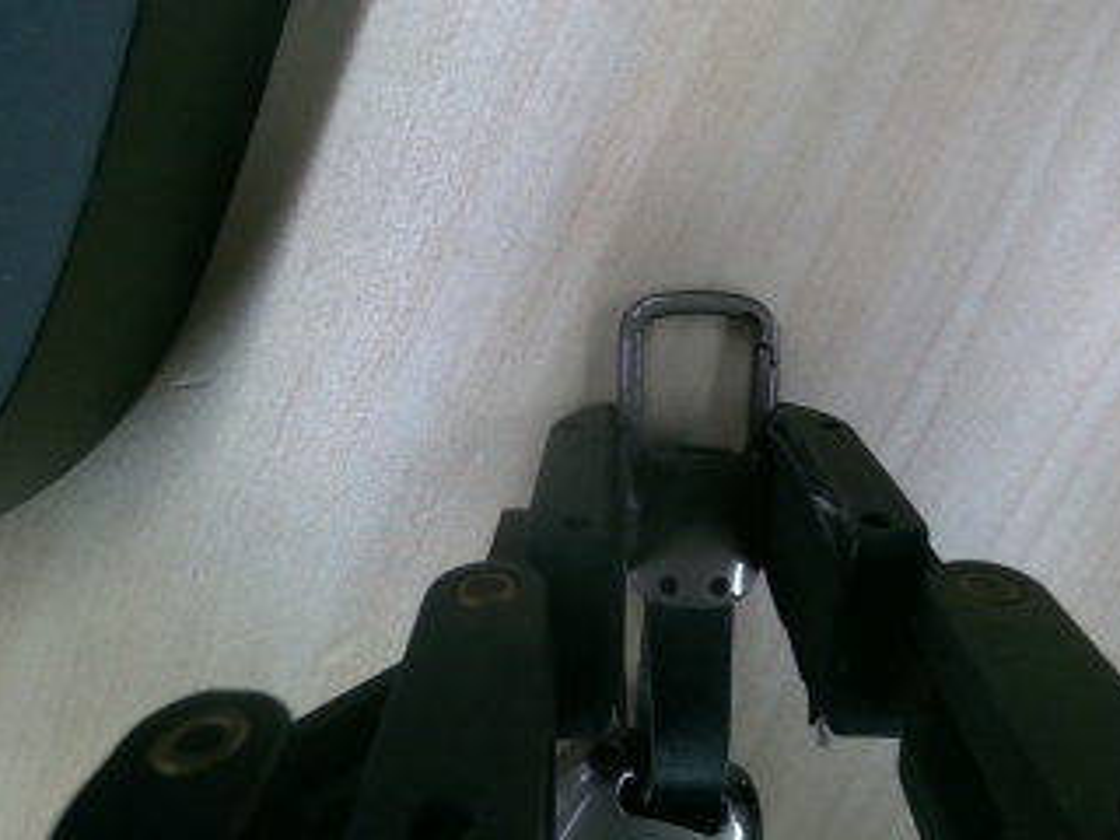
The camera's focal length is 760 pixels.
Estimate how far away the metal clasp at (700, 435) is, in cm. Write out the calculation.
Actual size ≈ 4.1 cm
Opposite edges: (700, 292), (700, 607)
Apparent size = 607 - 292 = 315 px
Depth = focal length · actual size / apparent size = 760 · 4.1 / 315 = 9.9 cm
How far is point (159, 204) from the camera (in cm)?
8.1
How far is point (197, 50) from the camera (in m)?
0.08
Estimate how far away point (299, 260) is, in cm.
9.9
